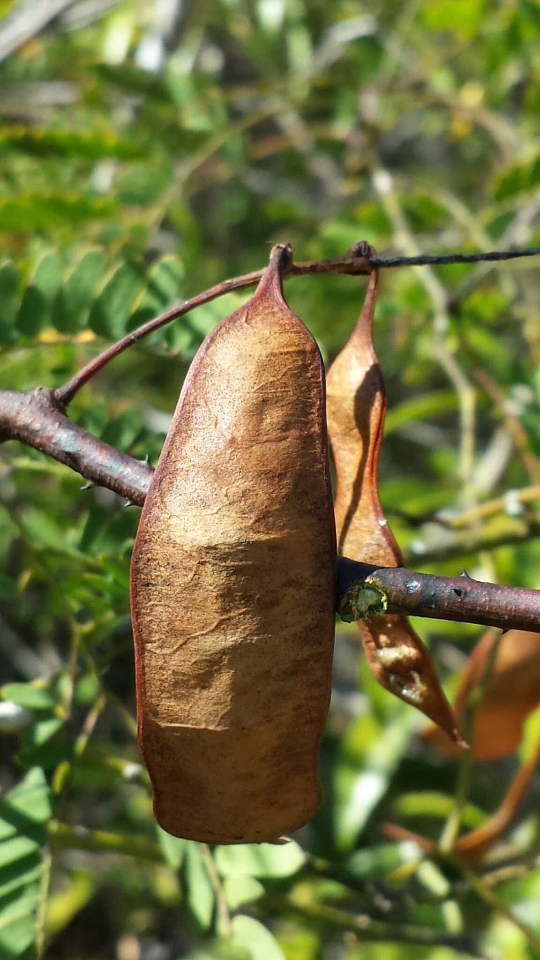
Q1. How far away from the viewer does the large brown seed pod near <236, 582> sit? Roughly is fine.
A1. 176 mm.

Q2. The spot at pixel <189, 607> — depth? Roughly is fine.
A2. 177 mm.

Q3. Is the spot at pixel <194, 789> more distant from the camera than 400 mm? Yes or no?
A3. No.

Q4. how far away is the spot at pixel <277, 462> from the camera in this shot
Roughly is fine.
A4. 177 mm.

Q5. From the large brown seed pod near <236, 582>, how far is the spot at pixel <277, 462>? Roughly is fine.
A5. 15 mm.

